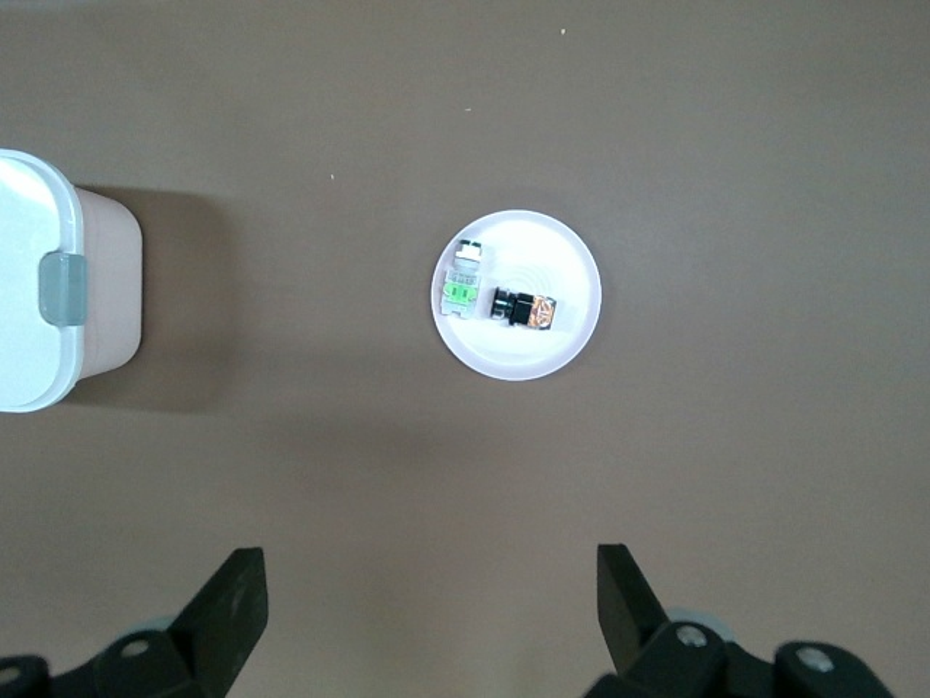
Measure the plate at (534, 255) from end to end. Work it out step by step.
True span ≈ 18.4 cm
Edge pixels: (516, 211), (516, 380)
Span in the image = 380 - 211 = 169 px
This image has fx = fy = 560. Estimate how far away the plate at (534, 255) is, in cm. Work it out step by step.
Depth = focal length * true span / span in the image = 560 * 18.4 / 169 = 61.0 cm
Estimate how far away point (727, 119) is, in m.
0.594
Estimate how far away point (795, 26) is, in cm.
57.9
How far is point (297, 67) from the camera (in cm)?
61.6
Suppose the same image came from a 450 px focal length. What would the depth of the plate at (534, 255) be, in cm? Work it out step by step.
Depth = focal length * true span / span in the image = 450 * 18.4 / 169 = 49.0 cm
